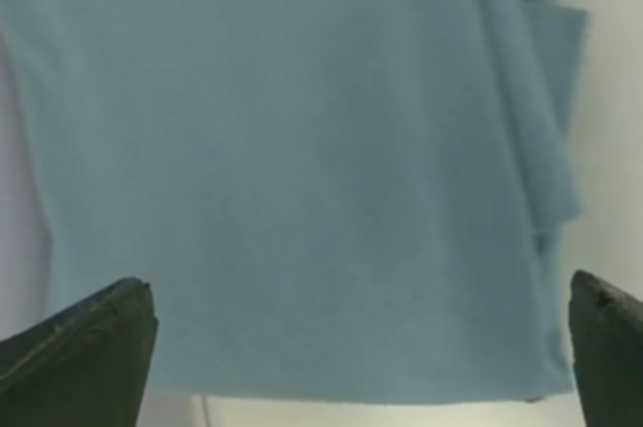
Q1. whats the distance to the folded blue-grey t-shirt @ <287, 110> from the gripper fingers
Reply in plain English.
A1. About 16.1 centimeters from the folded blue-grey t-shirt @ <287, 110>.

